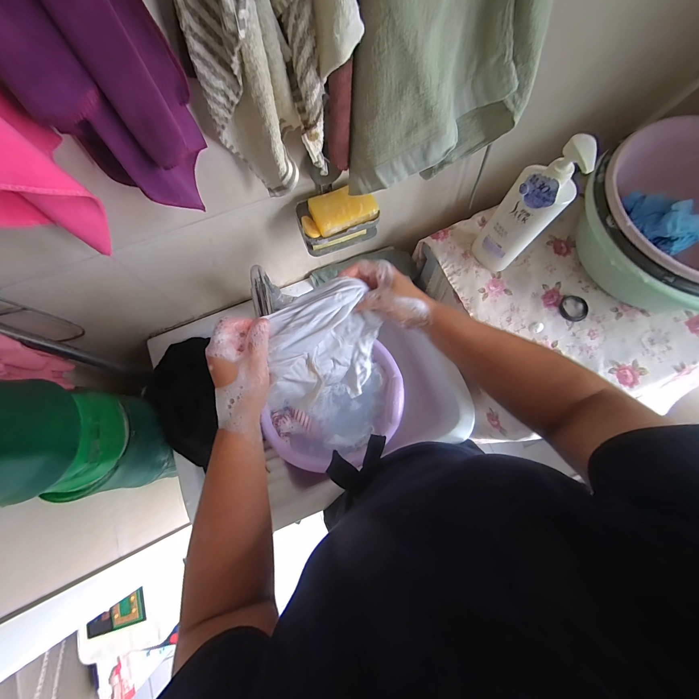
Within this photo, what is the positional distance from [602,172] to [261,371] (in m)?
0.685

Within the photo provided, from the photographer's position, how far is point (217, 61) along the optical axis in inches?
11.39

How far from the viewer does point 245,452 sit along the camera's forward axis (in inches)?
12.45

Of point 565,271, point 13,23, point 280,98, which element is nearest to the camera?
point 13,23

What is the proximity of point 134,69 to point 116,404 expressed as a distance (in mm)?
462

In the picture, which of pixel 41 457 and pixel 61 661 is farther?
pixel 61 661

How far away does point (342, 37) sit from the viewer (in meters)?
0.254

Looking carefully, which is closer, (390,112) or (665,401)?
(390,112)

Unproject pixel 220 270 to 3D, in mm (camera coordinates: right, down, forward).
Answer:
(-264, -160, 616)

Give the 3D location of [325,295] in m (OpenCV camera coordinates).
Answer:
(-0.028, -0.065, 0.365)

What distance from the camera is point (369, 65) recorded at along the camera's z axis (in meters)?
0.304

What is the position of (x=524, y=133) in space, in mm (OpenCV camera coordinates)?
(503, -624, 871)

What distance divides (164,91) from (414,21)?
24.2 cm

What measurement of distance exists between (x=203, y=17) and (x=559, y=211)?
0.510 meters

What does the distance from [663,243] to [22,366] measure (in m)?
1.160

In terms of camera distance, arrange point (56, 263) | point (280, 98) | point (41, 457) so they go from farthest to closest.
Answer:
point (56, 263) → point (41, 457) → point (280, 98)

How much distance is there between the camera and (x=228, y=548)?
0.299m

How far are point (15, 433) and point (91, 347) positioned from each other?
1.236 feet

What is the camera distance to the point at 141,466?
0.579 m

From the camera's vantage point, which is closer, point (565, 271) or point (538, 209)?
point (538, 209)

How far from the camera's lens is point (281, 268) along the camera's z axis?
2.256 feet

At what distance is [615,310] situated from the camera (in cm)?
62.5

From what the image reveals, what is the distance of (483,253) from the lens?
0.643 meters
